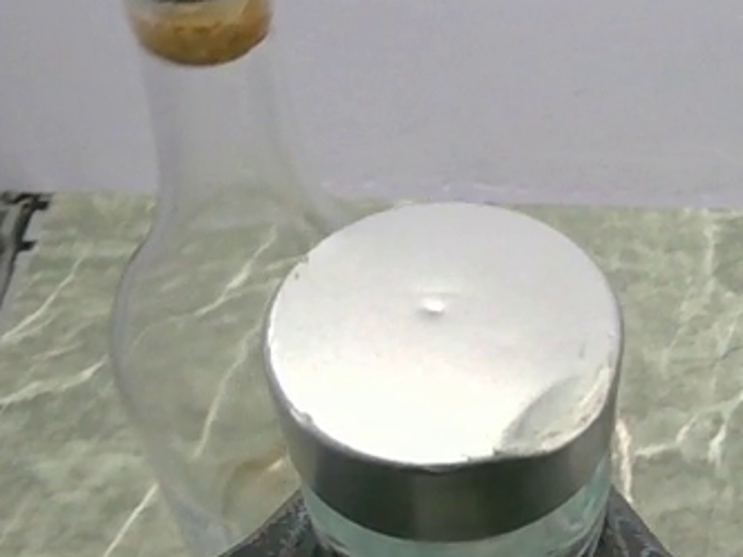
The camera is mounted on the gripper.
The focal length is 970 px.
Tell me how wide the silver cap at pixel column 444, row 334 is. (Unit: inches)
It's about 1.2 in across.
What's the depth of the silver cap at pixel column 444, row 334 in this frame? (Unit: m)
About 0.088 m from the camera.
